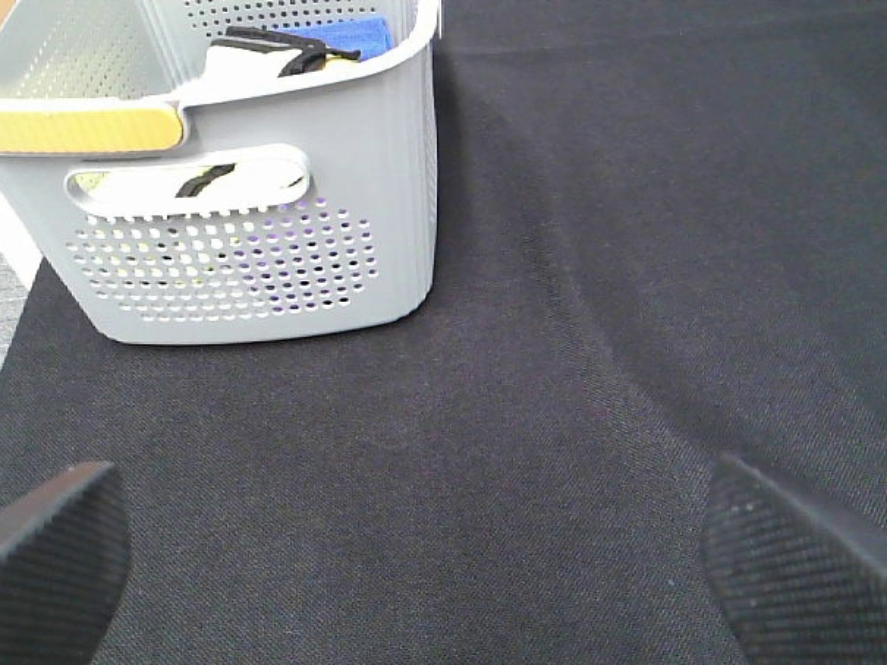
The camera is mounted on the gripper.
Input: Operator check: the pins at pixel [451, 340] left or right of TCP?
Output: Not in the image.
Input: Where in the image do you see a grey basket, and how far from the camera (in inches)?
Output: [264, 218], 14.8 inches
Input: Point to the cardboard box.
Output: Not in view.
